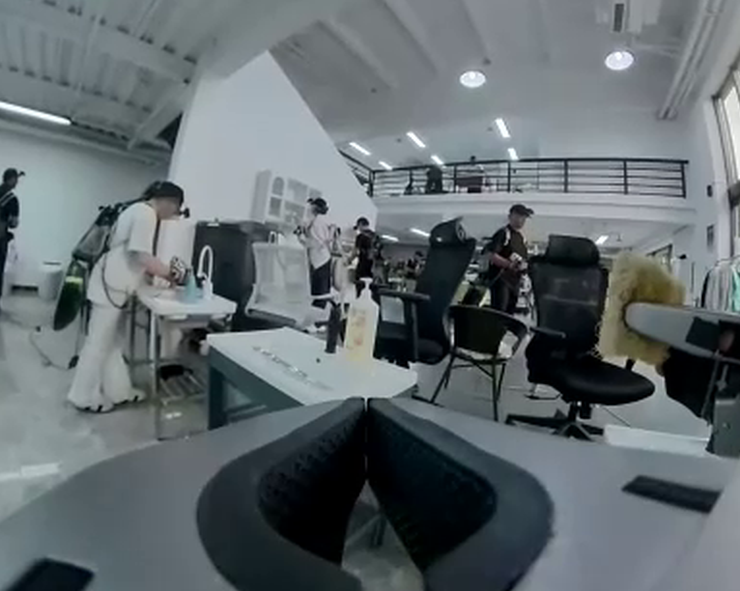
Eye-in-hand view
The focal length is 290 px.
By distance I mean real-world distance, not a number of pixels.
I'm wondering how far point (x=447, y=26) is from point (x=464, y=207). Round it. Around 3.9 m, point to point.
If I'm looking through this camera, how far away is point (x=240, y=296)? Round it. I'd say 2.1 m.
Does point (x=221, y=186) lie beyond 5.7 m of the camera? no
